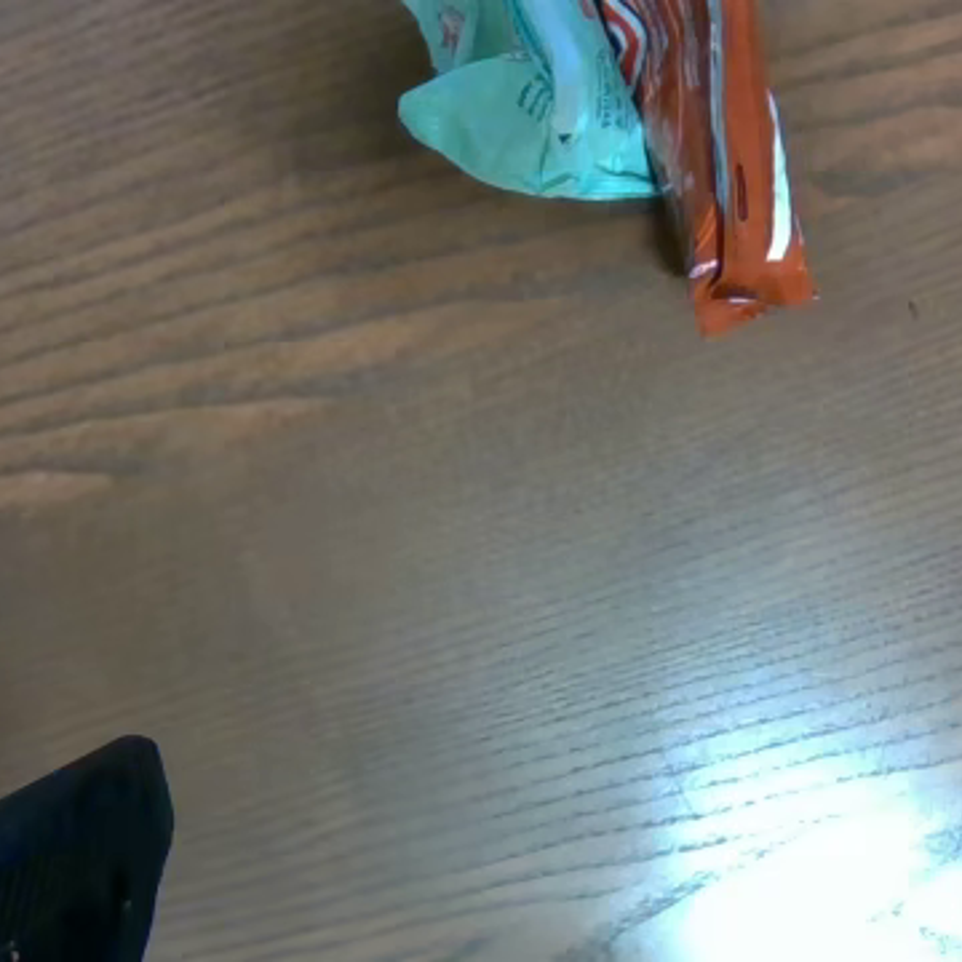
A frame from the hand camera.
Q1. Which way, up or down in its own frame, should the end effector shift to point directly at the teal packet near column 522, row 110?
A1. up

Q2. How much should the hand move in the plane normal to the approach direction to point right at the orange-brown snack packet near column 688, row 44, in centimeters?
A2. 3.2 right, 7.6 up

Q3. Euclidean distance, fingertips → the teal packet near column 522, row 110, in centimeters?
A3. 18.4

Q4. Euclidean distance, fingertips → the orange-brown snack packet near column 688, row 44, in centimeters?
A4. 21.0

